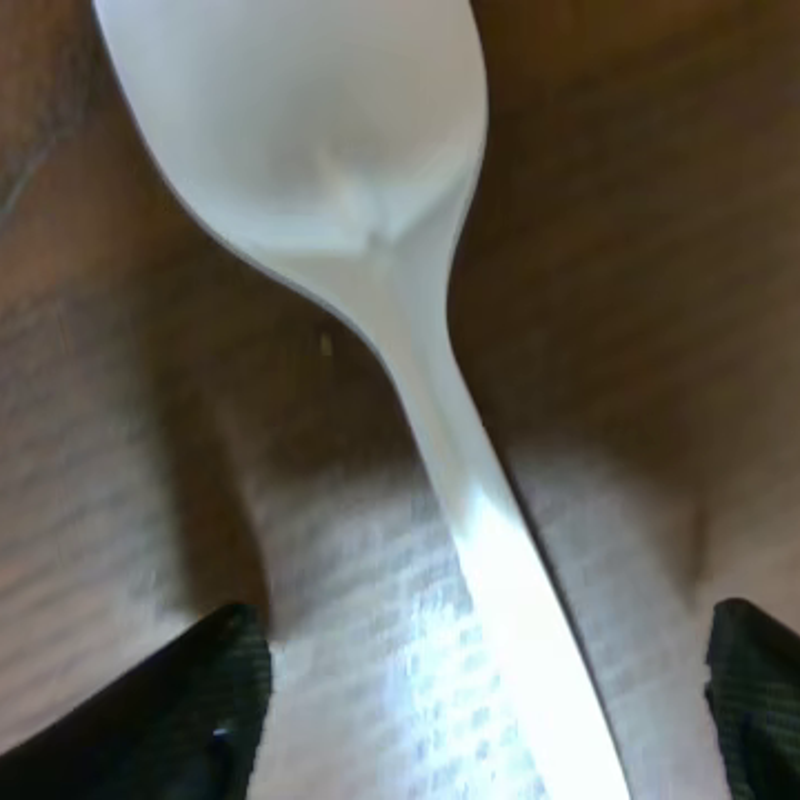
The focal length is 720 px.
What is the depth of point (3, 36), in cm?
7.5
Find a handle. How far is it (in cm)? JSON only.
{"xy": [505, 570], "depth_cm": 10.0}
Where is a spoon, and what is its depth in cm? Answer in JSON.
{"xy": [307, 101], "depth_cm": 7.5}
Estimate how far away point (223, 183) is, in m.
0.078
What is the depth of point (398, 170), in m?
0.078
